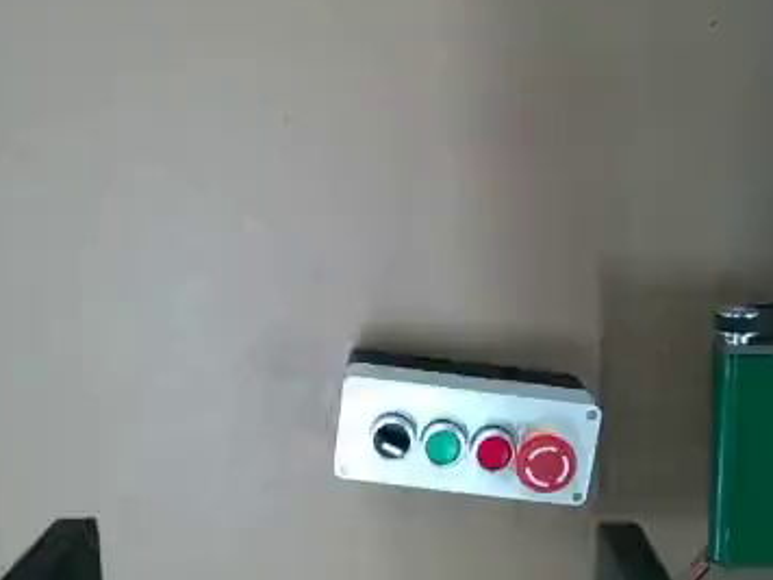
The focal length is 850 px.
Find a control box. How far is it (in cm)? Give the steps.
Location: (441, 424)
Opposite edges: (340, 412), (595, 443)
Size in the image = √((595 - 340)² + (443 - 412)²) = 257 px
Real size ≈ 16.8 cm
Distance = focal length × real size / size in the image = 850 × 16.8 / 257 = 55.6 cm
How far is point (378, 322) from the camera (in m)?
0.608
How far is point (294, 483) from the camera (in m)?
0.629
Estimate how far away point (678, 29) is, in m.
0.575
